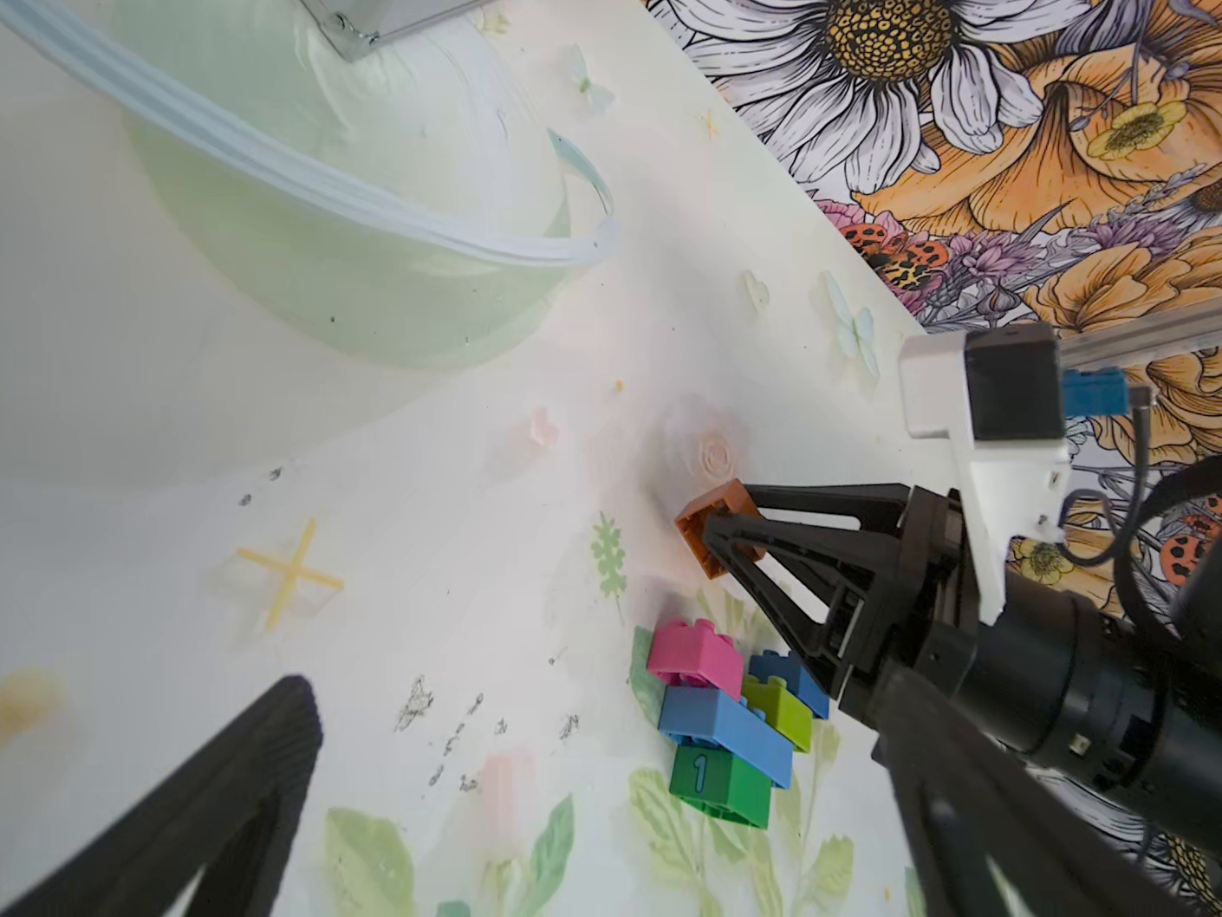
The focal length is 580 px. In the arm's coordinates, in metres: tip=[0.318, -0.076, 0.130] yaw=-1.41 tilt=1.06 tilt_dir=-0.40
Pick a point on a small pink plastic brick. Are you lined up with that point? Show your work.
Small pink plastic brick: pixel (695, 659)
Spot straight below the gripper: (326, 667)
Error right in the picture ≈ 0.152 m
Error up in the picture ≈ -0.003 m
Picture right, in the arm's axes = (cos(yaw), sin(yaw)) = (cos(-1.41), sin(-1.41)) = (0.160, -0.987)
Picture up, in the arm's axes = (-sin(yaw), cos(yaw)) = (0.987, 0.160)
Move = error right × picture right + error up × picture up = 0.152 × (0.160, -0.987) + (-0.003) × (0.987, 0.160) = (0.021, -0.151) m
Goal = tip + move = (0.318, -0.076) + (0.021, -0.151) = (0.339, -0.227) m
Distance to move = √(0.021² + (-0.151)²) = 0.152 m
Lined up (within 0.02 m)? 0.152 ≥ 0.02, so no
